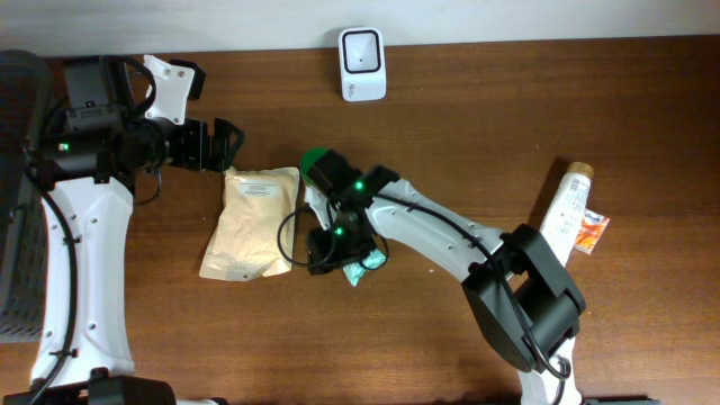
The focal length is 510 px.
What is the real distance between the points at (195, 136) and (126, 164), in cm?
14.7
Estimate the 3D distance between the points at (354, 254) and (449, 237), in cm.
27.7
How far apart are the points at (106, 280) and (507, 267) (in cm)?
37.4
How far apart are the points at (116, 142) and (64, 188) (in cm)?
6.2
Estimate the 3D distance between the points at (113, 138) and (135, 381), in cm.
22.1
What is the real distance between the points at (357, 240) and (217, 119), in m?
0.256
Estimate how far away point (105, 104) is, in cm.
52.2
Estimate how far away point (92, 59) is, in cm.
51.4
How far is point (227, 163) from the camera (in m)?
0.660
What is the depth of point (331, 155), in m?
0.712
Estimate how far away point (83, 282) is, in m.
0.424
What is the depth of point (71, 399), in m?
0.459
